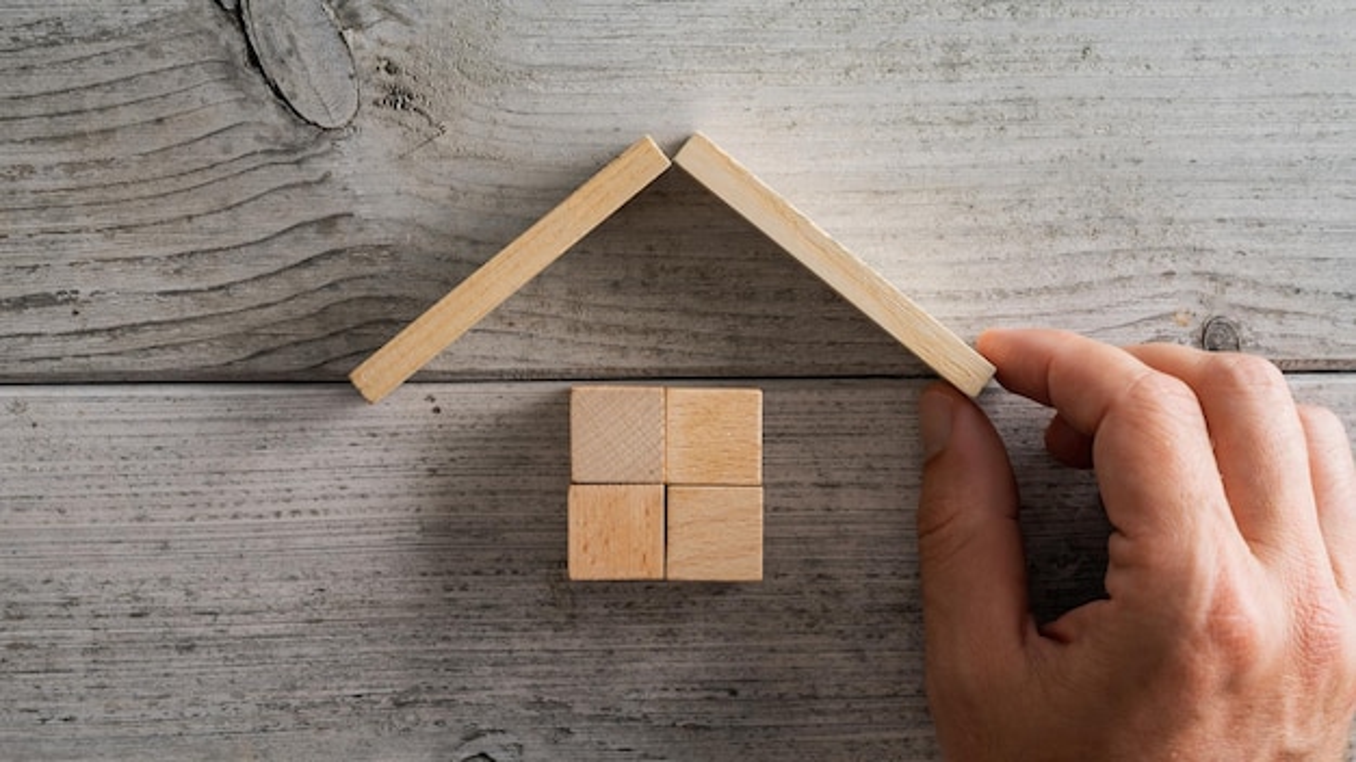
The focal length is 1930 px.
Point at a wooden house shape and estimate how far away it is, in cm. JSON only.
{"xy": [666, 438], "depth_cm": 42.4}
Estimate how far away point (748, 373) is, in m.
0.451
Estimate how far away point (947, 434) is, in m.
0.444
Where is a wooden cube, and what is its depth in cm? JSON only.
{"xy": [618, 436], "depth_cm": 42.4}
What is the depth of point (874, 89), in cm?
44.9
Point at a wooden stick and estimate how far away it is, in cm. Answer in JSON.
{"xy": [510, 269], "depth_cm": 41.8}
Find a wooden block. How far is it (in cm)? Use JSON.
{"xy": [835, 265], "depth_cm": 41.8}
